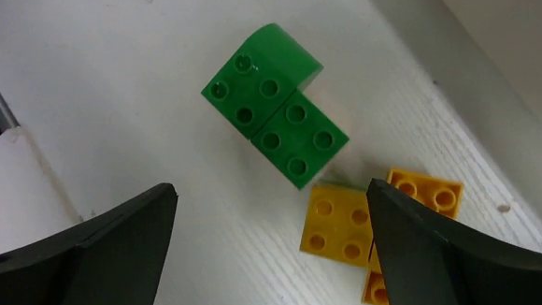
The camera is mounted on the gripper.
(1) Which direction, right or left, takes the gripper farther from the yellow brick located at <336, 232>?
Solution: left
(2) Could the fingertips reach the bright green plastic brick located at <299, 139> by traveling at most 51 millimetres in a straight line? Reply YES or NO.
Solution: YES
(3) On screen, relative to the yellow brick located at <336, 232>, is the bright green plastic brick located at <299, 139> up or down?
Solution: up
